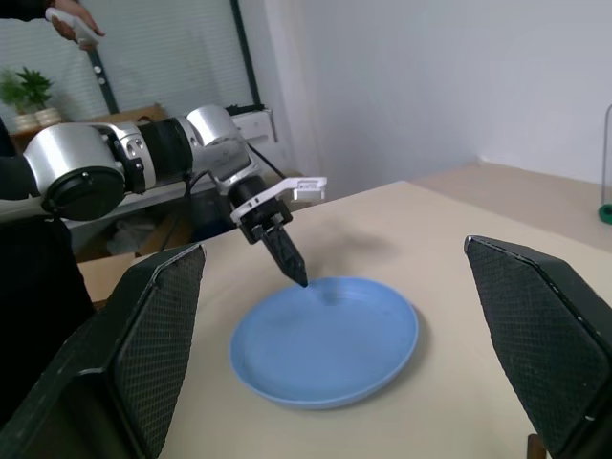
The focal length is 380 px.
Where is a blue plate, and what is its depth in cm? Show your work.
Pixel: (319, 346)
Edges: (232, 367), (417, 321)
Size in pixels = √((417 − 232)² + (367 − 321)²) = 191 px
Real size ≈ 17.9 cm
Distance = focal length × real size ÷ size in pixels = 380 × 17.9 ÷ 191 = 35.6 cm
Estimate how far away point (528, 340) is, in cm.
7.5
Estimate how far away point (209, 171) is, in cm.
43.6
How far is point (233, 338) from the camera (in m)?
0.384
